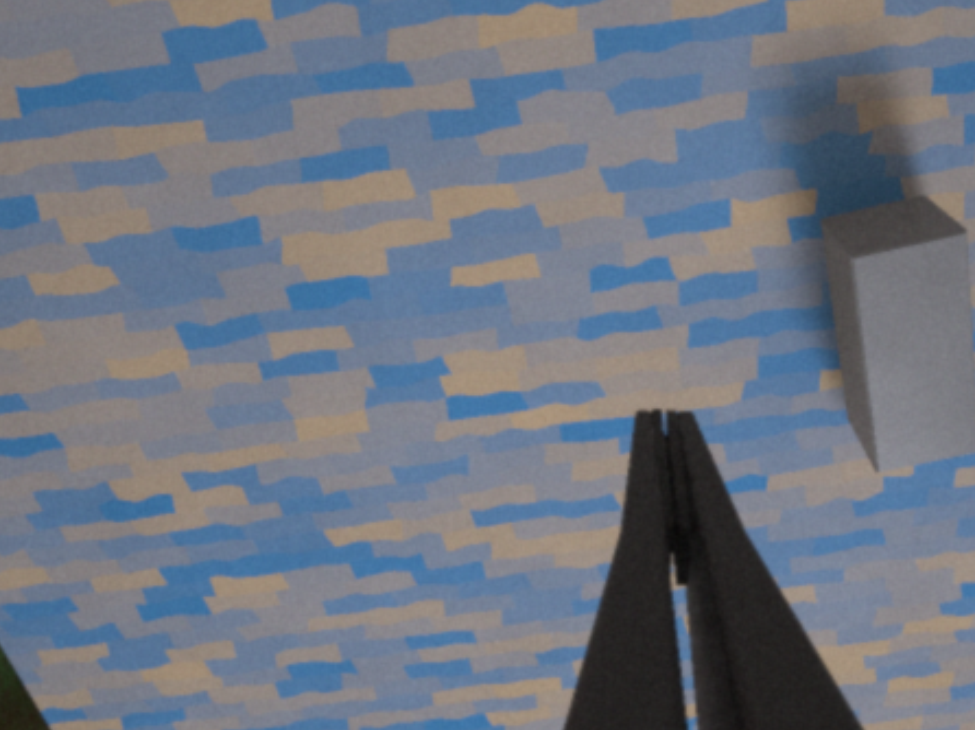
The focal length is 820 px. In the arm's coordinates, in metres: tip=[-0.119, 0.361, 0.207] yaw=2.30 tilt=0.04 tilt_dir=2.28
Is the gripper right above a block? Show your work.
Block: pixel (903, 331)
Where the gripper would land: (623, 189)
Error right in the image ≈ 0.088 m
Error up in the image ≈ -0.037 m
Image right, in the arm's axes = (cos(yaw), sin(yaw)) = (cos(2.30), sin(2.30)) = (-0.666, 0.746)
Image up, in the arm's axes = (-sin(yaw), cos(yaw)) = (-0.746, -0.666)
Move = error right × image right + error up × image up = 0.088 × (-0.666, 0.746) + (-0.037) × (-0.746, -0.666) = (-0.031, 0.090) m
New position = tip + move = (-0.119, 0.361) + (-0.031, 0.090) = (-0.150, 0.451) m
Distance to move = √((-0.031)² + 0.090²) = 0.095 m
Lined up (within 0.02 m)? 0.095 ≥ 0.02, so no
